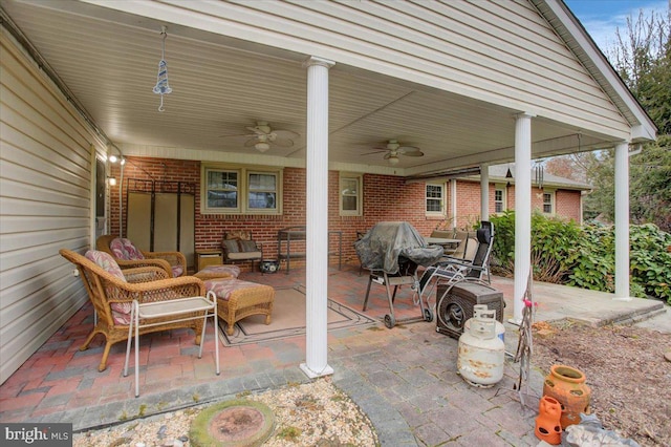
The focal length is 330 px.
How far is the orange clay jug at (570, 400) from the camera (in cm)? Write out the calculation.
Edge pixels: (564, 365), (564, 429)
Real span ≈ 38.8 cm
Span in the image = 429 - 365 = 64 px
Distance = focal length × real span / span in the image = 330 × 38.8 / 64 = 200.1 cm
